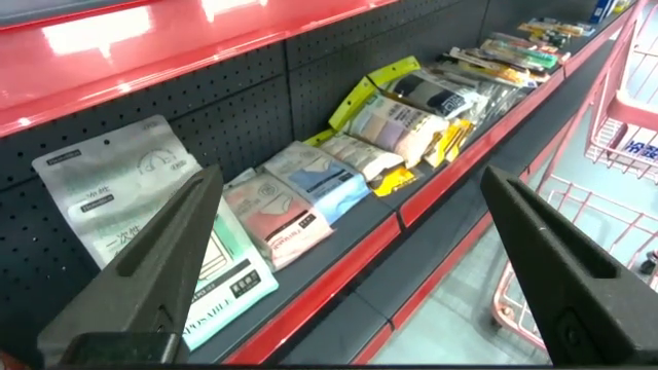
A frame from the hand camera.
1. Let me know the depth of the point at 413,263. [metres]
Approx. 0.995 m
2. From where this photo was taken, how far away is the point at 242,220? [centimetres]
Approx. 56.1 cm
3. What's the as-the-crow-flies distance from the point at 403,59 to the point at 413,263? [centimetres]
Approx. 58.2 cm
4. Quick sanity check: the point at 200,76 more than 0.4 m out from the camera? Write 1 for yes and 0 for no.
1
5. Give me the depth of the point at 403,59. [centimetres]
Approx. 91.4 cm
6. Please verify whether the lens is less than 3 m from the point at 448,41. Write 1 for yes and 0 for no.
1
